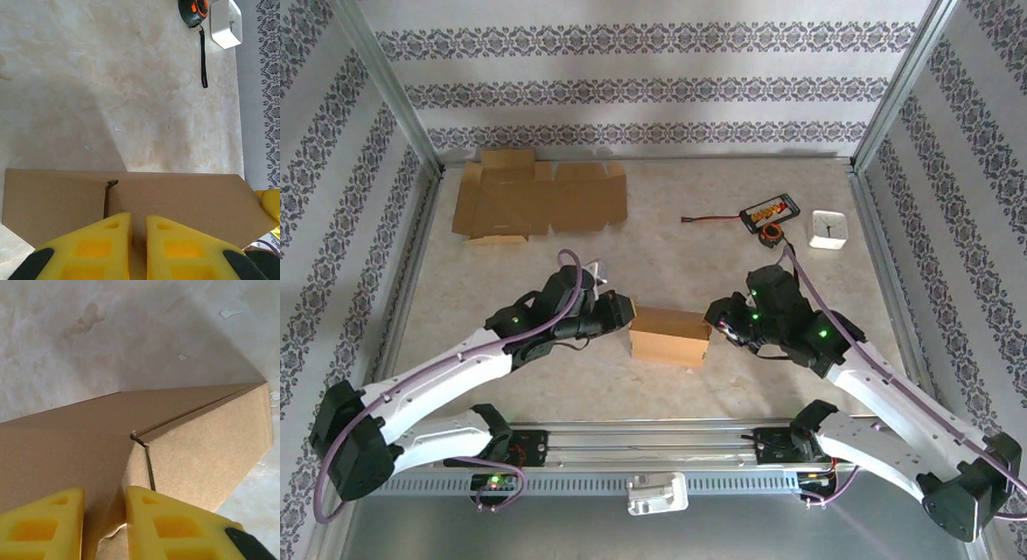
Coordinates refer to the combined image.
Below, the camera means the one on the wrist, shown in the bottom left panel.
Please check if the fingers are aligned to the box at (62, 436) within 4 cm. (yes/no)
yes
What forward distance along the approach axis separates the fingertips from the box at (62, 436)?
4.1 cm ahead.
